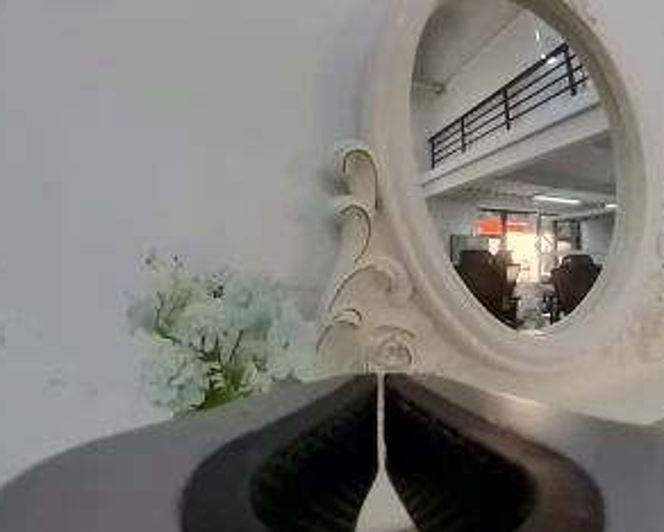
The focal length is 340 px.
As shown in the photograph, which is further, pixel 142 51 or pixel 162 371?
pixel 142 51

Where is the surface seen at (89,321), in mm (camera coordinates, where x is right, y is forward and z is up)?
(-287, 376, -74)

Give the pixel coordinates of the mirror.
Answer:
(519, 176)

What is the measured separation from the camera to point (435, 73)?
1.313ft

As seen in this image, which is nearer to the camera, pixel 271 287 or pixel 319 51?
pixel 271 287

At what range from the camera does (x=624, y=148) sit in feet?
1.539

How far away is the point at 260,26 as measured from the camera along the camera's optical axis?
0.392 m

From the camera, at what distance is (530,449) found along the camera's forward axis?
0.206 ft

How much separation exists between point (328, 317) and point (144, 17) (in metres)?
0.461

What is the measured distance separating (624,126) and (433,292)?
1.677ft

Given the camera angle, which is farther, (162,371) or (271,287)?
(271,287)

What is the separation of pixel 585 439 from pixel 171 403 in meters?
0.212

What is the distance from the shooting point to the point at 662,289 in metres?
0.455

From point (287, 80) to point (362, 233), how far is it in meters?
0.227

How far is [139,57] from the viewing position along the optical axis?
1.212ft

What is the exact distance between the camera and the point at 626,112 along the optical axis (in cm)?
44.5

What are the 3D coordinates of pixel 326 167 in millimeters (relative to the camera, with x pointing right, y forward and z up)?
(-8, 412, 122)

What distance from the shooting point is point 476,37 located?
1.373ft
